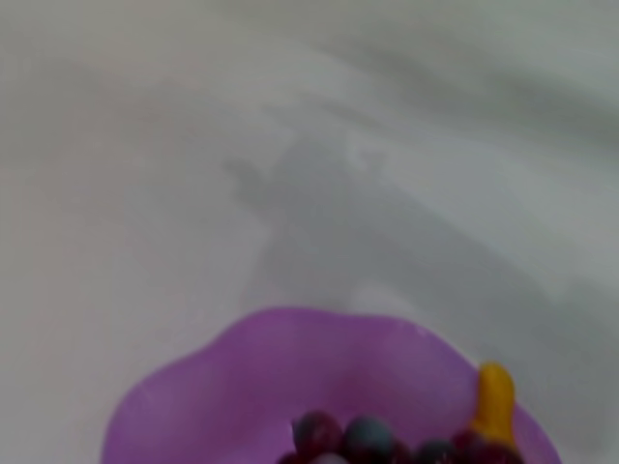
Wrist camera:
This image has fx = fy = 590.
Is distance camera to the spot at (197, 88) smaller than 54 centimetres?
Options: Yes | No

Yes

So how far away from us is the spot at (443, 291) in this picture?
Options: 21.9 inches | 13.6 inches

13.6 inches

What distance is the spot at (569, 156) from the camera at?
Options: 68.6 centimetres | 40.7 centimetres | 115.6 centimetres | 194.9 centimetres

40.7 centimetres

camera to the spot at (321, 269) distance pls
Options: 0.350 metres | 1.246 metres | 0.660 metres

0.350 metres

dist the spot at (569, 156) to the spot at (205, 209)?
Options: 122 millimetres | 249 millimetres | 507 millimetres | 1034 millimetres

249 millimetres

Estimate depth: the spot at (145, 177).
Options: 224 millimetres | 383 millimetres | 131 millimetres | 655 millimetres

383 millimetres

